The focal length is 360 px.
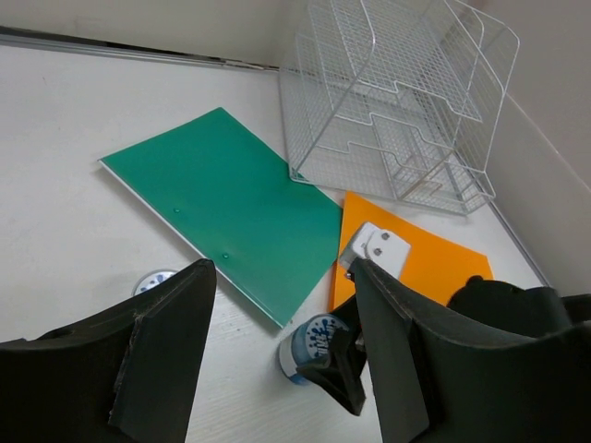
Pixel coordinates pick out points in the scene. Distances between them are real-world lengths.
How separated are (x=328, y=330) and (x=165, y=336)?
1.022ft

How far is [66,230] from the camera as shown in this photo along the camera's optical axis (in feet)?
1.34

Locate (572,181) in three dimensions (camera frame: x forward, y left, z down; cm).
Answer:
(73.0, -56.0, -9.3)

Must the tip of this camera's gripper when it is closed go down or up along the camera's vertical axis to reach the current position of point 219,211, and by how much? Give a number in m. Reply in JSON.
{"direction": "up", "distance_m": 0.037}

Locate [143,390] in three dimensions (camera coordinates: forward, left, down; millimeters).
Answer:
(80, 34, 37)

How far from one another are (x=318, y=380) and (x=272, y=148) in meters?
0.39

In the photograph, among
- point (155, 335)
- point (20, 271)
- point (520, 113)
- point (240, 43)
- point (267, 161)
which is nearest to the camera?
point (155, 335)

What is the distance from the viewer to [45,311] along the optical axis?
36.0 cm

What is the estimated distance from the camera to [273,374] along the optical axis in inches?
16.49

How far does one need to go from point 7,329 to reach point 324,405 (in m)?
0.34

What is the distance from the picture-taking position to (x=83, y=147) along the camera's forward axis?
1.556 ft

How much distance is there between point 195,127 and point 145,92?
0.322 ft

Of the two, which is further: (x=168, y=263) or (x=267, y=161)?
(x=267, y=161)

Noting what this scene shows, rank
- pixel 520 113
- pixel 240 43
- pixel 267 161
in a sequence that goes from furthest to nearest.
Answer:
pixel 520 113
pixel 240 43
pixel 267 161

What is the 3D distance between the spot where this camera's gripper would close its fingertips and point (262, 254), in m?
0.34

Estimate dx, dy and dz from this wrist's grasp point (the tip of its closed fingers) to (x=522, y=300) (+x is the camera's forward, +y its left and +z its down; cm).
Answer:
(8.9, -15.5, 3.3)

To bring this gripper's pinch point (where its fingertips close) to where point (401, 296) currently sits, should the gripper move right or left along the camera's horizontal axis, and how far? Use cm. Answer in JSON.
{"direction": "right", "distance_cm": 3.4}

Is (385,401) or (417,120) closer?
(385,401)

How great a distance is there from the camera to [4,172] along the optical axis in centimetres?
41.6

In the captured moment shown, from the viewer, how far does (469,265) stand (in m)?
0.66

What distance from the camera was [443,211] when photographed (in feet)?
2.36

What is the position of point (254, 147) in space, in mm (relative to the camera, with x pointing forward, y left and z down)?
(599, 72, -132)

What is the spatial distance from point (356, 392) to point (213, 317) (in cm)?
18.8

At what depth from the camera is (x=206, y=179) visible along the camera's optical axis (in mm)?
520

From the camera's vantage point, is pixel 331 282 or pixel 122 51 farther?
pixel 122 51

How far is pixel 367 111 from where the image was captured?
805 mm

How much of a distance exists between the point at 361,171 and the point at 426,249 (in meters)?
0.18
